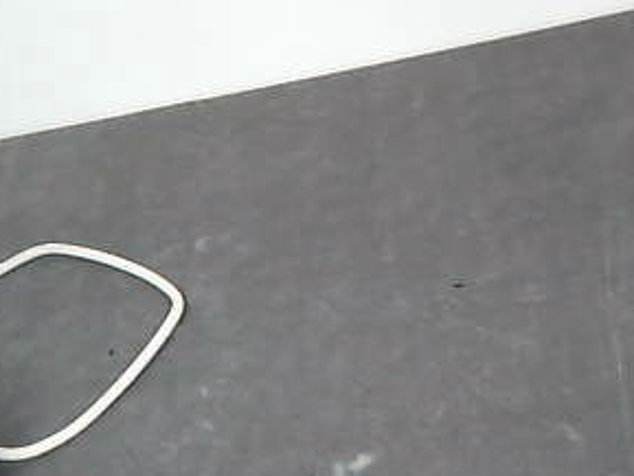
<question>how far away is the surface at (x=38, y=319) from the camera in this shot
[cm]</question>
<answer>66.1 centimetres</answer>
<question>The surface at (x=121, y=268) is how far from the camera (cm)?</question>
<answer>68.1 centimetres</answer>
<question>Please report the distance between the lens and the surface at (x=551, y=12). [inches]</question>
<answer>31.8 inches</answer>
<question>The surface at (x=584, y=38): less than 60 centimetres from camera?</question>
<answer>No</answer>
